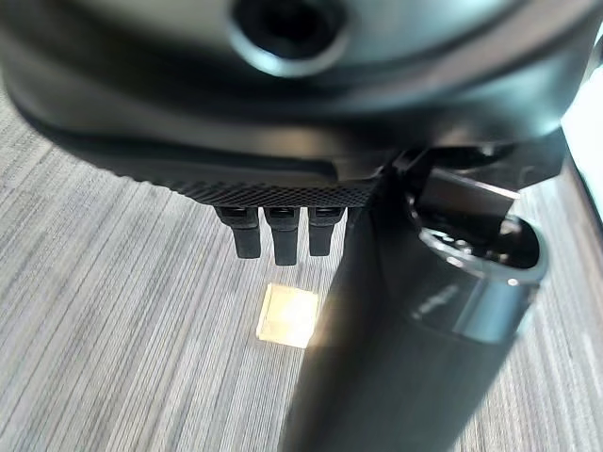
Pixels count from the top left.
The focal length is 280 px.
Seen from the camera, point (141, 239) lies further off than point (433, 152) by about 0.56 metres.
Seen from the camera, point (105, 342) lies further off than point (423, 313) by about 0.48 metres.
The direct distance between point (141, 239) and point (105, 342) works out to 0.21 metres.
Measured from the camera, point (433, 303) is 0.06 metres away.
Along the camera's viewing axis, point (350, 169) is 0.07 metres out.
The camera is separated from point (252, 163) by 0.06 metres.
